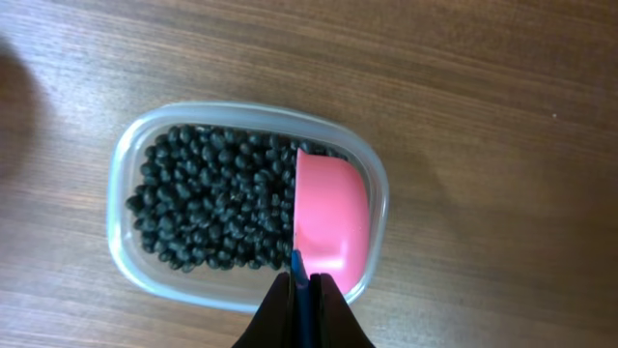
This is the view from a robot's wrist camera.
> Compute the displacement from the fingertips to the bowl at [230, 290] in the end-effector frame. [inches]
Left 1.9 inches, down 3.0 inches, forward 3.0 inches
